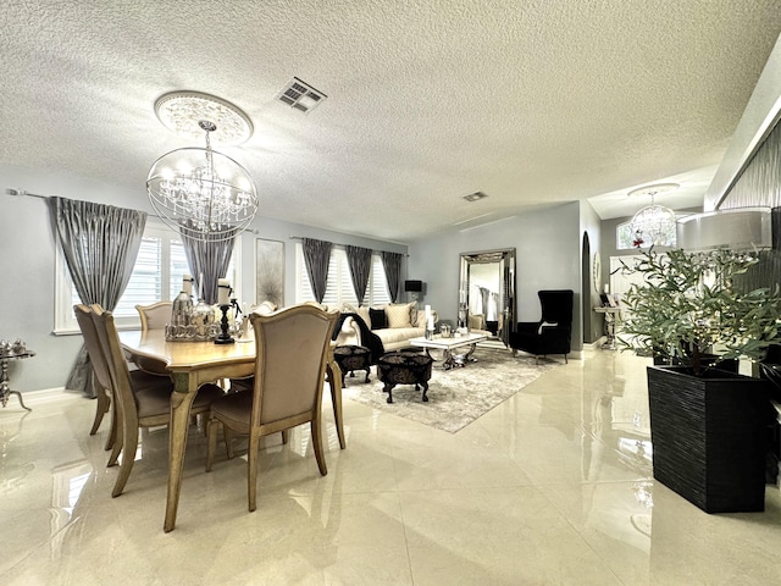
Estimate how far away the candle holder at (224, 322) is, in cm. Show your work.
Opposite edges: (224, 303), (224, 344)
Physical size ≈ 30.3 cm
Apparent size = 344 − 303 = 41 px
Focal length ≈ 300 px
Depth = focal length × physical size / apparent size = 300 × 30.3 / 41 = 221.7 cm
